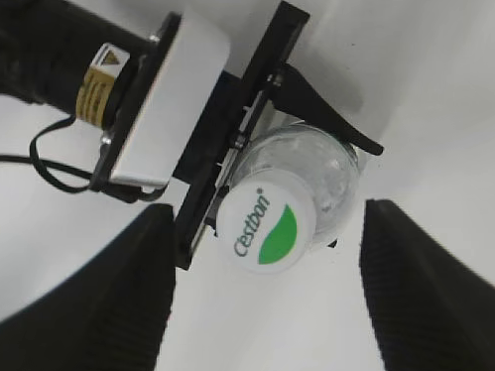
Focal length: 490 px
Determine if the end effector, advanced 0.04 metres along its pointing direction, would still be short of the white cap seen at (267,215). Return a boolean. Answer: false
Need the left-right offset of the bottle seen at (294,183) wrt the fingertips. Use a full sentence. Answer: The off-center distance of the bottle seen at (294,183) from the gripper centerline is 0.008 metres right.
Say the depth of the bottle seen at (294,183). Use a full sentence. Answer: Looking through the camera, the bottle seen at (294,183) is about 0.146 metres away.
